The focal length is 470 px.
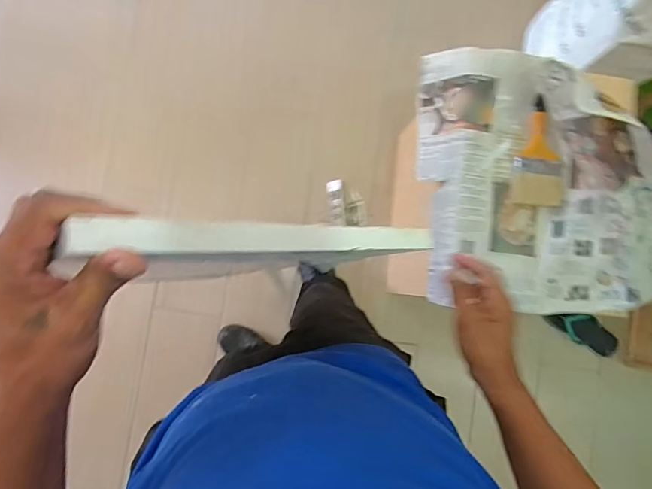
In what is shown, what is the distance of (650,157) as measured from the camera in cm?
81.3

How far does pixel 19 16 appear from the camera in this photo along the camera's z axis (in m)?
1.343

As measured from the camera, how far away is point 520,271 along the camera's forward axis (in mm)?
901

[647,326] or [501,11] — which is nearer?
[647,326]

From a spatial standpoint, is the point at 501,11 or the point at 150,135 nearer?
the point at 150,135

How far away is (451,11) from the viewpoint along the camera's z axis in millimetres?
1672

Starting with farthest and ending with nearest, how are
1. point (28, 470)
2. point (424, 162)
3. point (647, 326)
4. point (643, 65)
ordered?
point (647, 326), point (643, 65), point (424, 162), point (28, 470)

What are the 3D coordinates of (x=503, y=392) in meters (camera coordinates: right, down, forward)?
(0.179, 0.149, 0.475)

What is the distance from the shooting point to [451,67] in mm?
964

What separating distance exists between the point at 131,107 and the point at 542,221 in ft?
3.833

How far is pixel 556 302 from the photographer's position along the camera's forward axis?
0.927 meters

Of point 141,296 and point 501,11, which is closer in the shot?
point 141,296

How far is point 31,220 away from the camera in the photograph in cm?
27.0

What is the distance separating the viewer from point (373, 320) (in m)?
1.450

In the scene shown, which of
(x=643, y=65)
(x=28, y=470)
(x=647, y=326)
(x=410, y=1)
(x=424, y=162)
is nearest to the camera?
(x=28, y=470)

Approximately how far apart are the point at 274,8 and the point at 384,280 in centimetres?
90.6

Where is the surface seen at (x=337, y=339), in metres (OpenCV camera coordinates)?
(0.015, 0.122, 0.606)

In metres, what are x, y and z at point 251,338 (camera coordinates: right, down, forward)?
(-0.205, 0.258, 1.300)

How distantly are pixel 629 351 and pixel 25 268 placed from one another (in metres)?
1.677

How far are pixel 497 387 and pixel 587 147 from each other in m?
0.578

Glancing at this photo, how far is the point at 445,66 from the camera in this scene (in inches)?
38.16

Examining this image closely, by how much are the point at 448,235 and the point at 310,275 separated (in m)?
0.514

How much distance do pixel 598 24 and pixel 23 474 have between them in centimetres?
142.7
